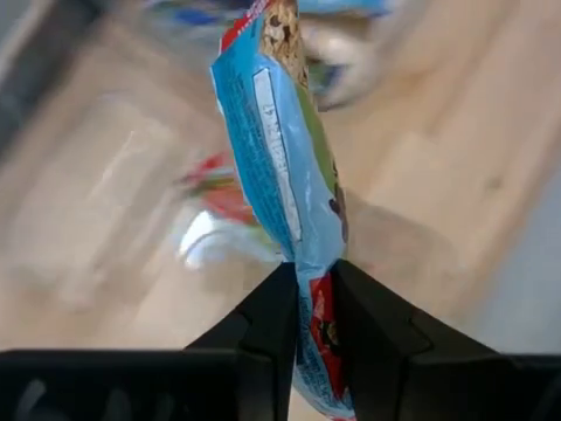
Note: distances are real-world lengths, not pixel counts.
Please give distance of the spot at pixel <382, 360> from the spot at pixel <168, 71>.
25.2 cm

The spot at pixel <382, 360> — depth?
6.5 cm

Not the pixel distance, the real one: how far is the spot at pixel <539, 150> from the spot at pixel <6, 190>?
36.6 cm

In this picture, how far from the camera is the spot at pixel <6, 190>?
24.6 cm

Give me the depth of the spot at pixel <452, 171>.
26.6 cm

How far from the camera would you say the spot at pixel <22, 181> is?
24.8 cm

